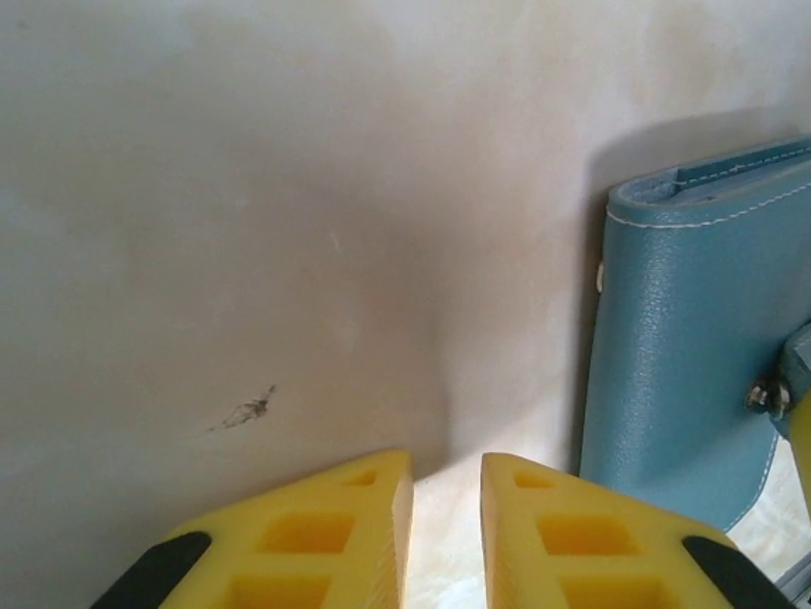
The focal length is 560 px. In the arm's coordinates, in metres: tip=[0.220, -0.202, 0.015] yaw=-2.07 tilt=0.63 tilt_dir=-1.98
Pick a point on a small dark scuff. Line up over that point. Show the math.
Small dark scuff: pixel (247, 407)
Going straight down, the gripper lands at: (433, 463)
Error right in the picture ≈ -0.029 m
Error up in the picture ≈ 0.023 m
Picture right, in the arm's axes = (cos(yaw), sin(yaw)) = (cos(-2.07), sin(-2.07)) = (-0.479, -0.878)
Picture up, in the arm's axes = (-sin(yaw), cos(yaw)) = (0.878, -0.479)
Move = error right · picture right + error up · picture up = -0.029 · (-0.479, -0.878) + 0.023 · (0.878, -0.479) = (0.034, 0.014) m
Target = tip + move = (0.220, -0.202) + (0.034, 0.014) = (0.254, -0.188) m
Distance to move = √(0.034² + 0.014²) = 0.037 m
Already lined up (within 0.02 m)? 0.037 ≥ 0.02, so no
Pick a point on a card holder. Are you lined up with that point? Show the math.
Card holder: pixel (698, 341)
Going straight down, the gripper lands at: (433, 463)
Error right in the picture ≈ 0.051 m
Error up in the picture ≈ 0.015 m
Picture right, in the arm's axes = (cos(yaw), sin(yaw)) = (cos(-2.07), sin(-2.07)) = (-0.479, -0.878)
Picture up, in the arm's axes = (-sin(yaw), cos(yaw)) = (0.878, -0.479)
Move = error right · picture right + error up · picture up = 0.051 · (-0.479, -0.878) + 0.015 · (0.878, -0.479) = (-0.011, -0.052) m
Target = tip + move = (0.220, -0.202) + (-0.011, -0.052) = (0.209, -0.254) m
Distance to move = √((-0.011)² + (-0.052)²) = 0.053 m
Lined up (within 0.02 m)? 0.053 ≥ 0.02, so no
